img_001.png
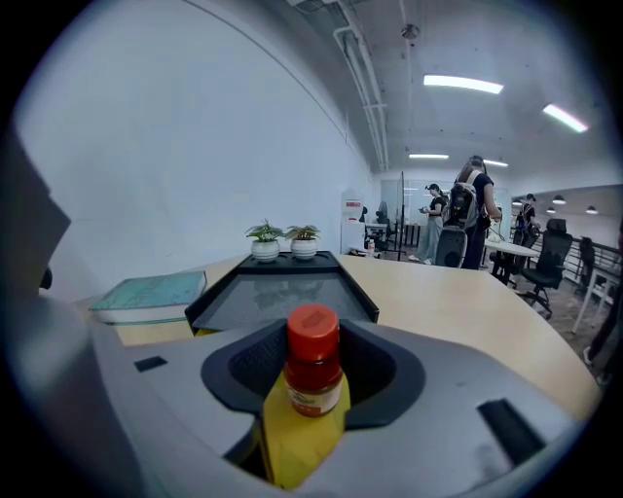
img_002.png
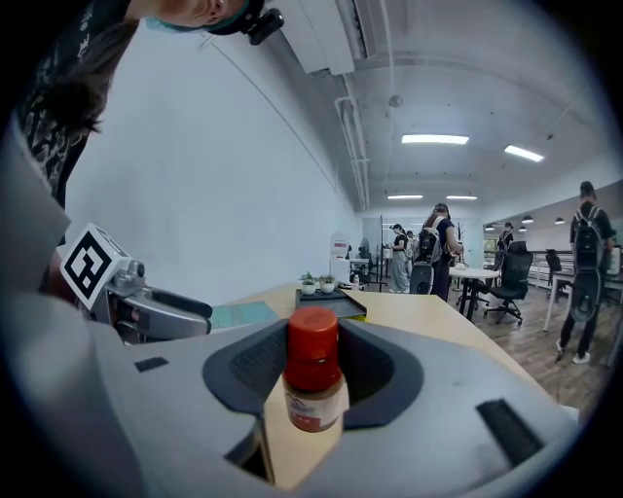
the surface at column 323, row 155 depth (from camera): 2.21 meters.
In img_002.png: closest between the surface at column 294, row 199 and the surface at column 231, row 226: The surface at column 231, row 226.
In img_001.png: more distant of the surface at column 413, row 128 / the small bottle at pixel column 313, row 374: The surface at column 413, row 128.
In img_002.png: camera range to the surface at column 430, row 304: 0.60 meters.
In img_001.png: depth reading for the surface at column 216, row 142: 0.51 meters.
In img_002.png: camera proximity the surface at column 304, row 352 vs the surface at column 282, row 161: The surface at column 304, row 352.
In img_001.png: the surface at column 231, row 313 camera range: 0.15 meters.
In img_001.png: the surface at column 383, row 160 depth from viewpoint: 4.10 meters.
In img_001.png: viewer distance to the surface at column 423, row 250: 2.85 meters.
